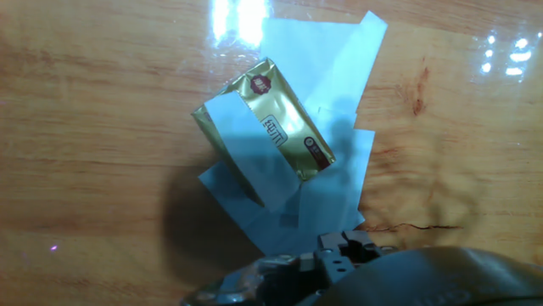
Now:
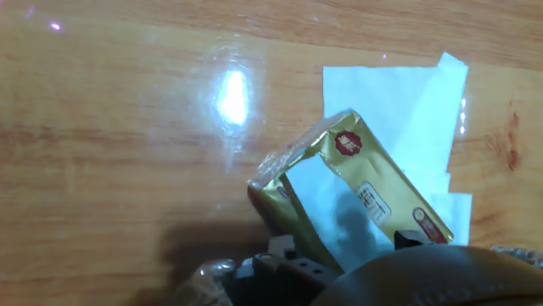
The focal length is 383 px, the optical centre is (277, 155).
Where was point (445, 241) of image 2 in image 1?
[327, 163]
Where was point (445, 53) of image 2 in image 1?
[368, 12]
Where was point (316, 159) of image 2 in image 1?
[234, 94]
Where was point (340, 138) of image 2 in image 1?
[255, 80]
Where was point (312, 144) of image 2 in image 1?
[233, 83]
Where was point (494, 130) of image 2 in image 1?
[404, 81]
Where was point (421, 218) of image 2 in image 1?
[310, 144]
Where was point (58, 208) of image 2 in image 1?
[55, 112]
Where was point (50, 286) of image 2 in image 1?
[51, 166]
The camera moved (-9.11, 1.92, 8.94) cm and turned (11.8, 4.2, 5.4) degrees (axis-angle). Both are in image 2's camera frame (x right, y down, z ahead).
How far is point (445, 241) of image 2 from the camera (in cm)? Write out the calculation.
Match in image 1: (327, 163)
Lens distortion: small
Without the rotation = (327, 163) rotated by (-11.8, -4.2, -5.4) degrees = (304, 239)
Shift in x = 304 − 445 = -141 px
Pixels from centre = 304 − 277 = 27 px
Depth = (focal length × move right − pixels from centre × move ahead) / shift = (383 × (-9.11) − 27 × 8.94) / (-141) = (-3489.13 − 241.38) / (-141) = -3730.51 / (-141) = 26.5 cm
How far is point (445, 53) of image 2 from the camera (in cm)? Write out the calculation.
Match in image 1: (368, 12)
Lens distortion: small
Without the rotation = (368, 12) rotated by (-11.8, -4.2, -5.4) degrees = (325, 92)
Shift in x = 325 − 445 = -120 px
Pixels from centre = 325 − 277 = 48 px
Depth = (focal length × move right − pixels from centre × move ahead) / shift = (383 × (-9.11) − 48 × 8.94) / (-120) = (-3489.13 − 429.12) / (-120) = -3918.25 / (-120) = 32.7 cm
